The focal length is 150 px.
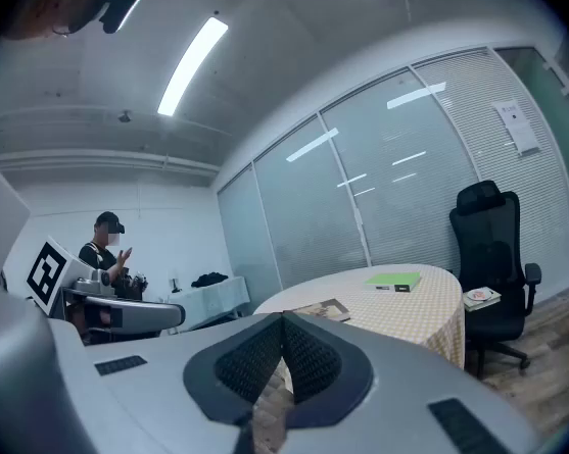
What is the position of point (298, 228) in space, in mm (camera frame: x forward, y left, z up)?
(1707, -159, -11)

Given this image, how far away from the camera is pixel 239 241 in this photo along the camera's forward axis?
2.393m

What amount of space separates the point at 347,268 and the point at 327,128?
144.1 centimetres

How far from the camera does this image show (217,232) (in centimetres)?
268.4

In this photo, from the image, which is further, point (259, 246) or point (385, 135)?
point (259, 246)

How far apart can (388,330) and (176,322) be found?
479 mm

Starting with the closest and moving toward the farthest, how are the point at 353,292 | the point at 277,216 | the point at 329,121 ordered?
the point at 353,292, the point at 329,121, the point at 277,216

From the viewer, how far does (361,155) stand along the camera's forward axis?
127.1cm

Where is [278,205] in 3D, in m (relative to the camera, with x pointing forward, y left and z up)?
(1.875, 0.074, 0.262)

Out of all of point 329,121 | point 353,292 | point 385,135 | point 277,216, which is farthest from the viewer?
point 277,216

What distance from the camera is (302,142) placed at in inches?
64.48

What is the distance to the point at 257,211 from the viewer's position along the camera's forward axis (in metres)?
2.102

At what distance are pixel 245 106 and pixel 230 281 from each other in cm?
283.1

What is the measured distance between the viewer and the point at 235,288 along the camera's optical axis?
2199mm

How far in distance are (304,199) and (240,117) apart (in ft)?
6.330

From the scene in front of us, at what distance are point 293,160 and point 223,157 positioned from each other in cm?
159.6

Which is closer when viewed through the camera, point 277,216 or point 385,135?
point 385,135

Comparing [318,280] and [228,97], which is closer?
[318,280]

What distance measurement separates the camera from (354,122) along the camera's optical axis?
1275mm

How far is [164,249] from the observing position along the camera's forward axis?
2.034 metres

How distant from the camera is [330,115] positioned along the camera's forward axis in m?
1.418

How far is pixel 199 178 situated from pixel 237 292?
2264 millimetres

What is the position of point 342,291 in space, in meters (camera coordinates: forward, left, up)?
(0.747, -0.309, -0.336)
